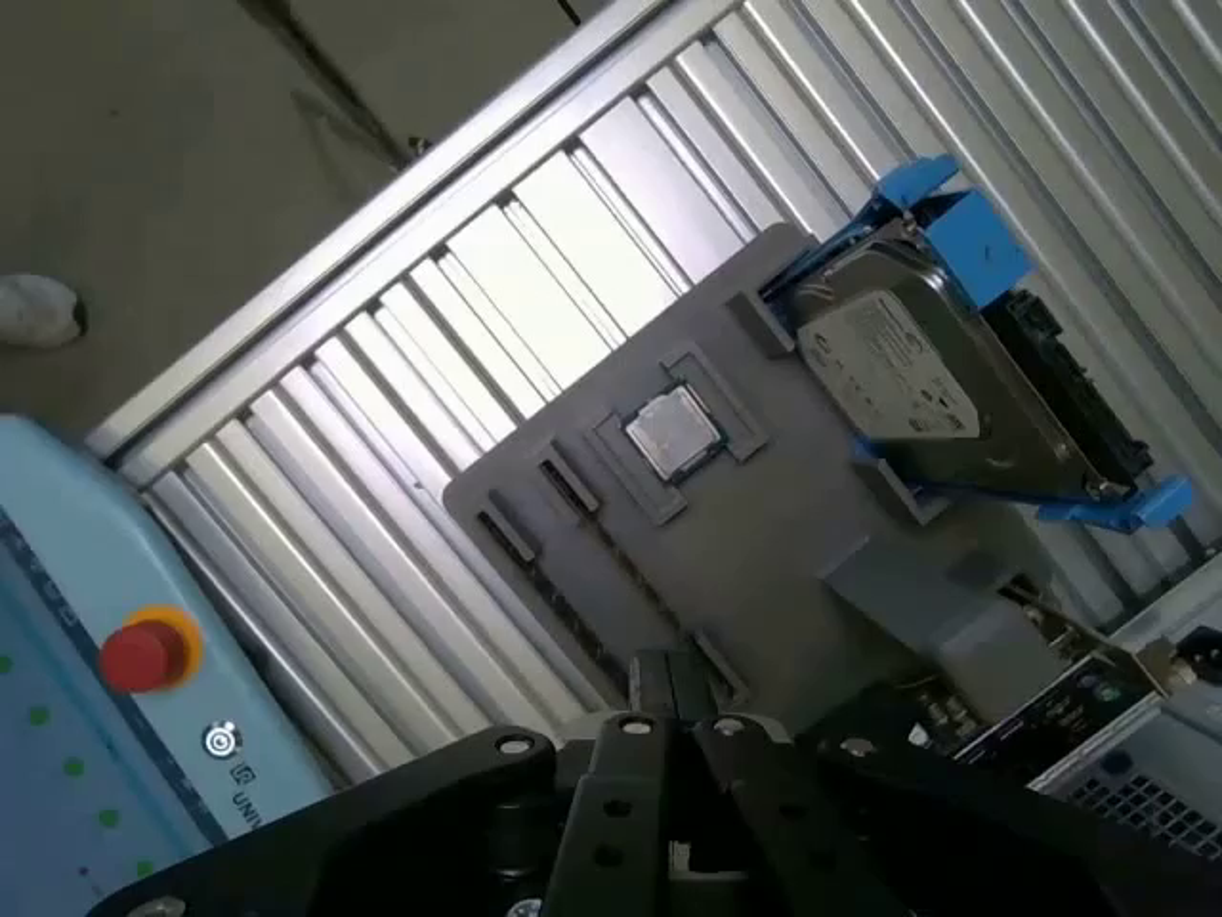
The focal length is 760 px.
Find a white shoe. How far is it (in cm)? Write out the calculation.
Location: (41, 310)
Endpoints: (42, 277), (42, 346)
Span in pixels = 346 - 277 = 69 px
Actual span ~ 10.0 cm
Depth = focal length * actual span / span in pixels = 760 * 10.0 / 69 = 110.1 cm
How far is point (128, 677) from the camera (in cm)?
31.0
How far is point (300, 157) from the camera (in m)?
1.111
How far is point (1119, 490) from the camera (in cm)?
20.5
